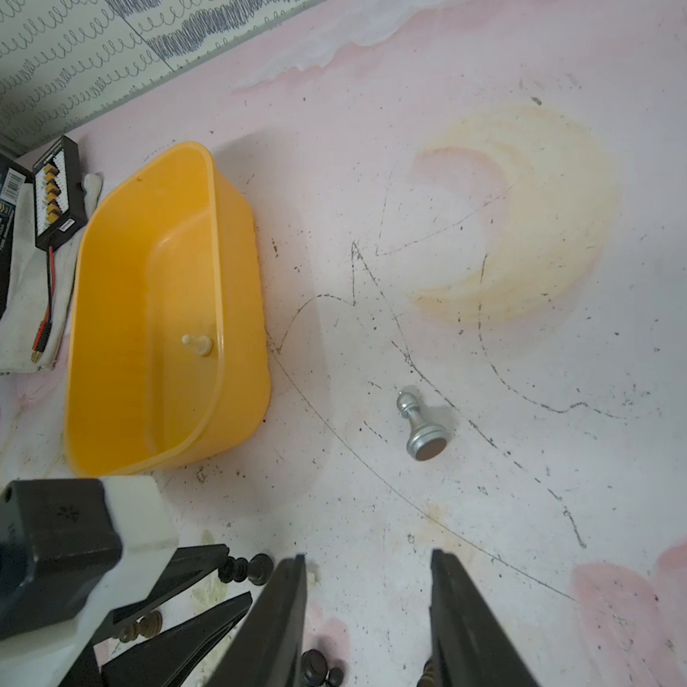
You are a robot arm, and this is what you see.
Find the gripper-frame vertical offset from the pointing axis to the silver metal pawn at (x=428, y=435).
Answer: Down 5.4 cm
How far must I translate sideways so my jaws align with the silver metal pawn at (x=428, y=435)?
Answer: Right 3.7 cm
